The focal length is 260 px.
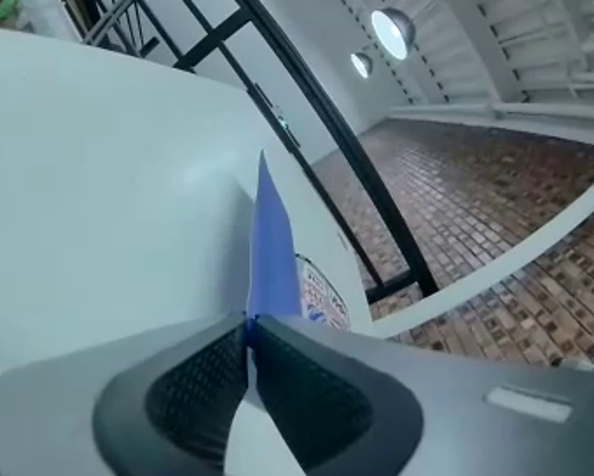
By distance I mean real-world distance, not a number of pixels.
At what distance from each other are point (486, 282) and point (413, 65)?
14.363 feet

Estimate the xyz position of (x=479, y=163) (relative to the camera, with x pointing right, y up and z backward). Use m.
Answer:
(1.569, 0.563, -2.021)

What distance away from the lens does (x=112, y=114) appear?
15.3 centimetres

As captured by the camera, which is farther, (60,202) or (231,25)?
(231,25)

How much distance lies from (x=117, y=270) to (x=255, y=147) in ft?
1.30

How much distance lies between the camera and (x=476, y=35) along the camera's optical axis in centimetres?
200.0

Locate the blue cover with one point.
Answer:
(264, 245)

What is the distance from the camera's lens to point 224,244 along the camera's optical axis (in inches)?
8.86

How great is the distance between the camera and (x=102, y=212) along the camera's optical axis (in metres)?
0.12

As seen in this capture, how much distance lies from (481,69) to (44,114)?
11.195 ft

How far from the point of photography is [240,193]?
1.008 ft

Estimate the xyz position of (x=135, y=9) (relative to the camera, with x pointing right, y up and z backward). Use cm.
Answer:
(-271.0, 388.6, -295.3)

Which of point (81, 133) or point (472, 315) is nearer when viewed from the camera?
point (81, 133)

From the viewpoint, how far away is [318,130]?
6.10m

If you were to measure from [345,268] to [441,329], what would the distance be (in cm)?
85.8

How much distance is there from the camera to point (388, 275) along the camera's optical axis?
1.72m

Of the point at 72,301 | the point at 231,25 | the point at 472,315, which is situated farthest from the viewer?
the point at 472,315

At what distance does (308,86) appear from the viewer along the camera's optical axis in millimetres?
940
